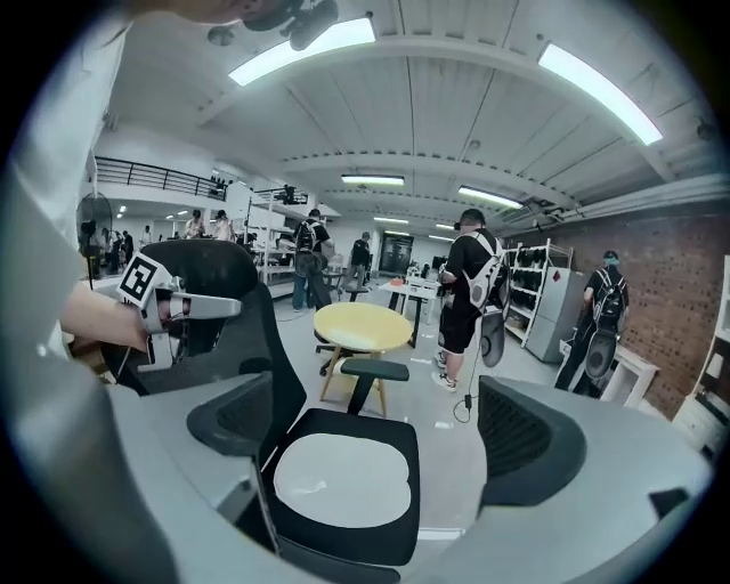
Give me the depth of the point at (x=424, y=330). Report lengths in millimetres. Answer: 2842
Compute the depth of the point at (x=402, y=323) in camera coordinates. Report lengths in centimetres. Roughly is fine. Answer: 108
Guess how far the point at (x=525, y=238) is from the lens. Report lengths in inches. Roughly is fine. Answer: 137
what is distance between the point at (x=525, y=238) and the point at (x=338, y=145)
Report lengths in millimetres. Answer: 4870
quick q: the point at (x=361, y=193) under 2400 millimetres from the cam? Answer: no
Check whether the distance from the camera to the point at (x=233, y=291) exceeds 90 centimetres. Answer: no
